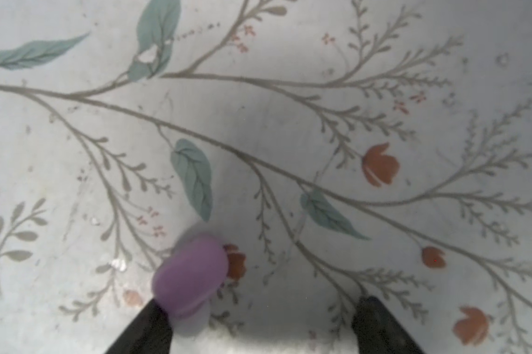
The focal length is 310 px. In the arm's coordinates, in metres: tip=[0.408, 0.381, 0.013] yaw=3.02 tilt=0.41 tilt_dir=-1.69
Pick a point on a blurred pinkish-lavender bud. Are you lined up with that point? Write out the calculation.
Blurred pinkish-lavender bud: pixel (191, 275)
Where the gripper would land: (271, 315)
Offset right in the picture ≈ -0.022 m
Offset up in the picture ≈ 0.015 m
Picture right, in the arm's axes = (cos(yaw), sin(yaw)) = (cos(3.02), sin(3.02)) = (-0.993, 0.121)
Picture up, in the arm's axes = (-sin(yaw), cos(yaw)) = (-0.121, -0.993)
Move = offset right · picture right + offset up · picture up = -0.022 · (-0.993, 0.121) + 0.015 · (-0.121, -0.993) = (0.020, -0.018) m
New position = tip + move = (0.408, 0.381) + (0.020, -0.018) = (0.428, 0.363) m
Length of the move = √(0.020² + (-0.018)²) = 0.027 m
Lined up (within 0.02 m)? 0.027 ≥ 0.02, so no
